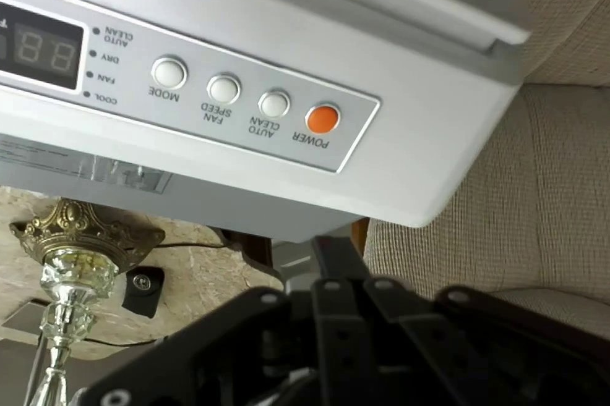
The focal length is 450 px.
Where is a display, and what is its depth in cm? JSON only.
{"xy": [31, 43], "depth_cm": 18.7}
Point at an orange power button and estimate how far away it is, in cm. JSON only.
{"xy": [323, 119], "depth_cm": 22.5}
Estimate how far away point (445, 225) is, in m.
0.614
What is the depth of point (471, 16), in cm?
20.9
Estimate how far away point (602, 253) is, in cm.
63.9
